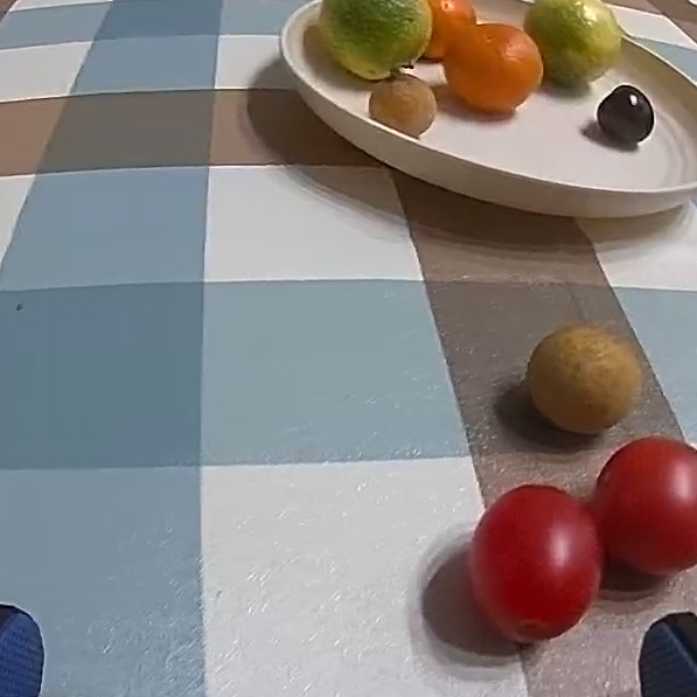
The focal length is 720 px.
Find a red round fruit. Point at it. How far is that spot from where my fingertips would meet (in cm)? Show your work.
Where the fingertips would meet: pixel (339, 592), depth ≈ 13.1 cm
Red round fruit: pixel (537, 545), depth ≈ 15.3 cm
Ahead = object depth − fingertip depth = 15.3 − 13.1 = 2.2 cm
Right of the fingertips ≈ 4.4 cm
Down from the fingertips ≈ -0.4 cm
Distance = √(ahead² + right² + down²) = √(2.2² + 4.4² + (-0.4)²) = 4.9 cm
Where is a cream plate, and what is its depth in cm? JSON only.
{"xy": [544, 155], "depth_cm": 31.0}
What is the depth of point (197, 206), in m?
0.266
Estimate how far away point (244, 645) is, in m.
0.162
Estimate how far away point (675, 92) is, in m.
0.346
